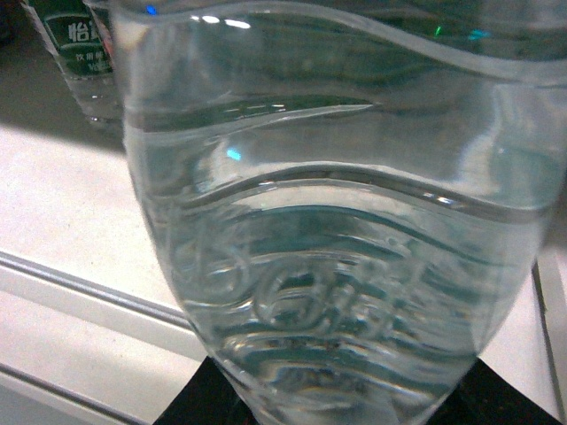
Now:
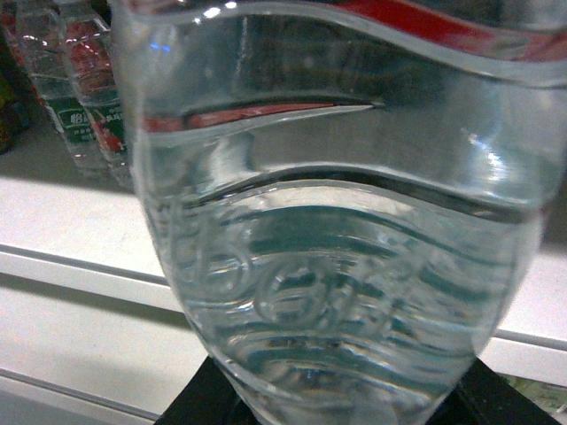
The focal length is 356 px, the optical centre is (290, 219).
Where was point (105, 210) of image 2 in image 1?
[129, 188]
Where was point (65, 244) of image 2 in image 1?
[68, 249]
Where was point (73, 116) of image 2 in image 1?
[72, 27]
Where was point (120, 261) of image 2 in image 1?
[159, 290]
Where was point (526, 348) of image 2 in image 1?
out of view
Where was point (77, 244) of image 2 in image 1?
[88, 250]
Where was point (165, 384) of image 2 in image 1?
hidden
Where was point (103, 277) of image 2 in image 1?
[132, 314]
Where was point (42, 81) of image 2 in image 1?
out of view
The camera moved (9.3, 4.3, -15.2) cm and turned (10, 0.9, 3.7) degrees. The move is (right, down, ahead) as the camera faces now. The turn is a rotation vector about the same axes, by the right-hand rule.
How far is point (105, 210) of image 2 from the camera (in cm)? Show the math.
In image 1: (129, 188)
Lens distortion: small
Without the rotation = (129, 188) rotated by (-10, -0.9, -3.7) degrees = (122, 261)
Parallax in y = 261 - 210 = 51 px
Pixels from centre = 261 - 219 = 42 px
Depth = (focal length * move down - pixels from centre * move ahead) / parallax = (356 * 4.3 - 42 * (-15.2)) / 51 = (1530.8 - (-638.4)) / 51 = 2169.2 / 51 = 42.5 cm
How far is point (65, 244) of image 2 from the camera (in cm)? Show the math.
In image 1: (68, 249)
Lens distortion: small
Without the rotation = (68, 249) rotated by (-10, -0.9, -3.7) degrees = (57, 329)
Parallax in y = 329 - 244 = 85 px
Pixels from centre = 329 - 219 = 110 px
Depth = (focal length * move down - pixels from centre * move ahead) / parallax = (356 * 4.3 - 110 * (-15.2)) / 85 = (1530.8 - (-1672)) / 85 = 3202.8 / 85 = 37.7 cm
